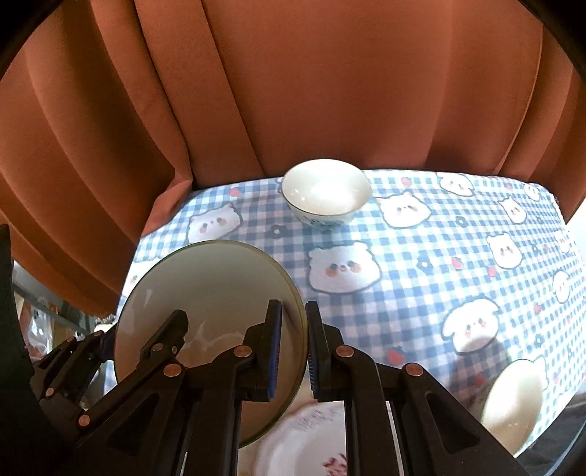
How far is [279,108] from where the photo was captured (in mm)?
302

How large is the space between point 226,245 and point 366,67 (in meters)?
0.33

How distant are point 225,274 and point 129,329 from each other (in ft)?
0.26

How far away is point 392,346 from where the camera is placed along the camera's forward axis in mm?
236

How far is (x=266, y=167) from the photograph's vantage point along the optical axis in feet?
1.35

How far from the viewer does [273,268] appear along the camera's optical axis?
0.12m

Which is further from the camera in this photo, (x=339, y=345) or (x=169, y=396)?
(x=339, y=345)

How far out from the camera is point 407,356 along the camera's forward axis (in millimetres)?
226

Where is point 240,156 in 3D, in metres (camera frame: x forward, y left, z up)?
(0.372, 0.091, 0.170)

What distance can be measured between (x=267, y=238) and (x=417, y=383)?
308 mm

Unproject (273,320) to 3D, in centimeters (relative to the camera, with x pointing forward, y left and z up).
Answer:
(9.5, 0.8, -3.0)

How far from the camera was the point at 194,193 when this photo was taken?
429mm

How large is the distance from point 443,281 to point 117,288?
881 mm

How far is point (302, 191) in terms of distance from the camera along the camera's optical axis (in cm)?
33.6

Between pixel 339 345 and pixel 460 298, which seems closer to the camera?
pixel 339 345

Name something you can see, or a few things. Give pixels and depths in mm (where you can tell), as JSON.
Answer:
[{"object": "rust-orange pleated curtain", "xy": [329, 91], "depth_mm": 279}, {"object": "white rounded dish", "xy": [513, 402]}]

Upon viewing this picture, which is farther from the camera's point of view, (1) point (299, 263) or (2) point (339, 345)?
(1) point (299, 263)

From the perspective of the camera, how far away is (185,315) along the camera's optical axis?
0.14 meters
